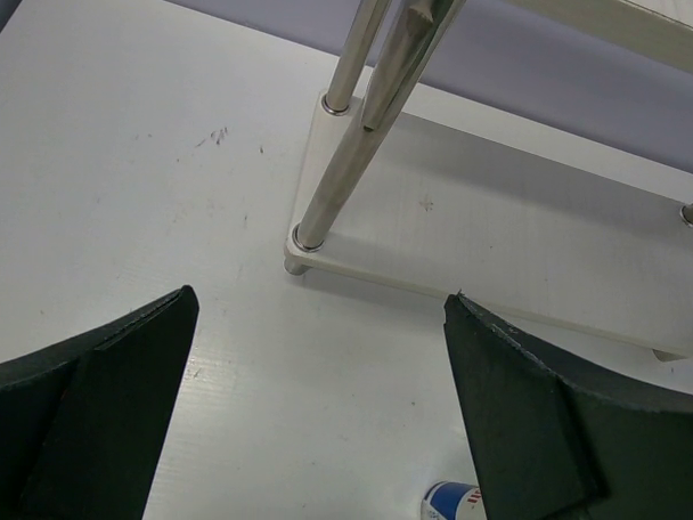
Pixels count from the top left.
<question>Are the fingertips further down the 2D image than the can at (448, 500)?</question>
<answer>no</answer>
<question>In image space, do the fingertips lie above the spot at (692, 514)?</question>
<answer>yes</answer>
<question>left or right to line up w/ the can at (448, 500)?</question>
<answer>right</answer>
